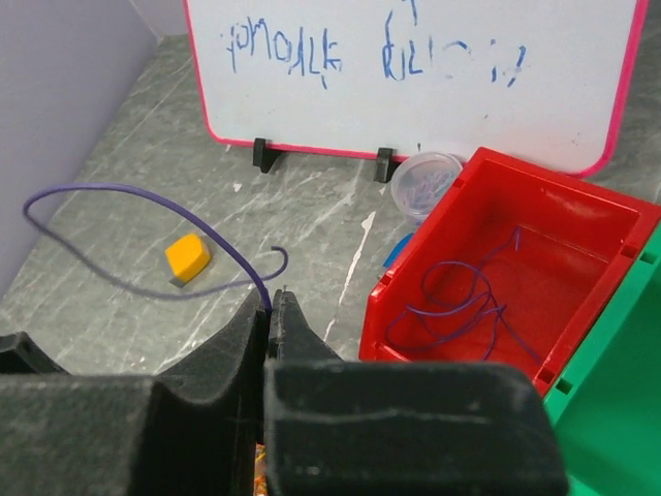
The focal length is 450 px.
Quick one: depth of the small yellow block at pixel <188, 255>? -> 49.1 centimeters
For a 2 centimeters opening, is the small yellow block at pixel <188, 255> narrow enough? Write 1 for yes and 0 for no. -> 0
